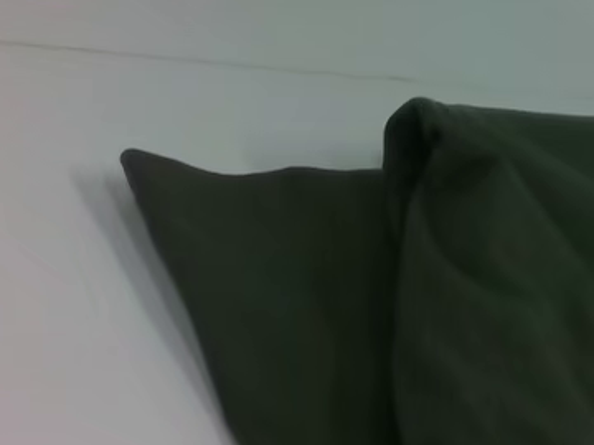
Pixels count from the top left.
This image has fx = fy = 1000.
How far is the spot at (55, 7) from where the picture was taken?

Approximately 41.4 centimeters.

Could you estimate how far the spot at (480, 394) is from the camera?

Approximately 28.0 centimeters.

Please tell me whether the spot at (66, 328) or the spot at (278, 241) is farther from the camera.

The spot at (278, 241).

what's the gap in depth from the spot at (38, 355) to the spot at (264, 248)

Approximately 5.5 centimeters.

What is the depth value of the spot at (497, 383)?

Approximately 28.3 centimeters.

